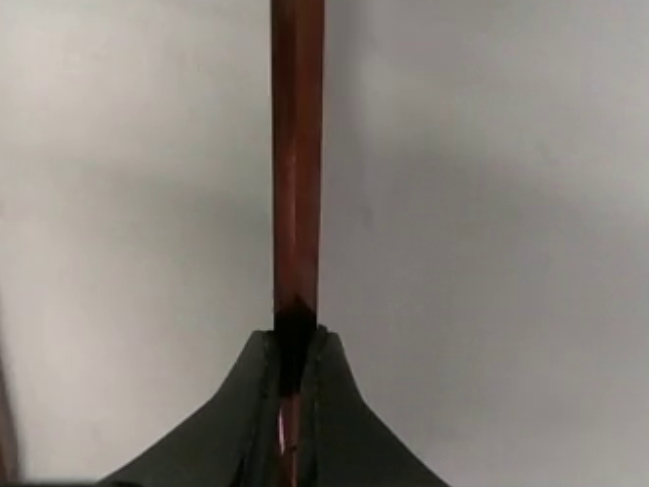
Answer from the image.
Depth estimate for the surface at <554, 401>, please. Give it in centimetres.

18.9

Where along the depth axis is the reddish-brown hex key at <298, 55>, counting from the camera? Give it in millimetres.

137

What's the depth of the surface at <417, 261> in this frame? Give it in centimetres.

16.7

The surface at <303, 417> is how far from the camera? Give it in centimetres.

10.1

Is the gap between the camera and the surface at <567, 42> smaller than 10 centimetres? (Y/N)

N

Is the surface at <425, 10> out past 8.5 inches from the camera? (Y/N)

N

